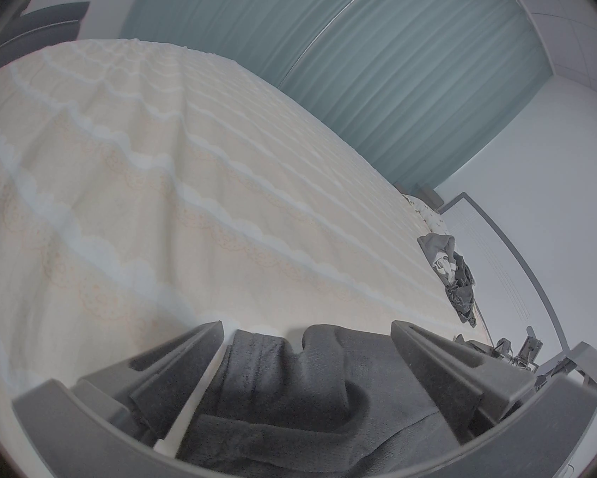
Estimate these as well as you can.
depth of the surface at (209, 133)
approximately 18.3 cm
distance camera the surface at (241, 242)
approximately 13.2 cm
how far away is the surface at (442, 263) from the camera in this shot
approximately 53.6 cm
Next, the distance between the surface at (240, 157) and the surface at (151, 295).
approximately 17.2 cm
Distance from the surface at (203, 256) to the surface at (209, 133)?
approximately 16.1 cm
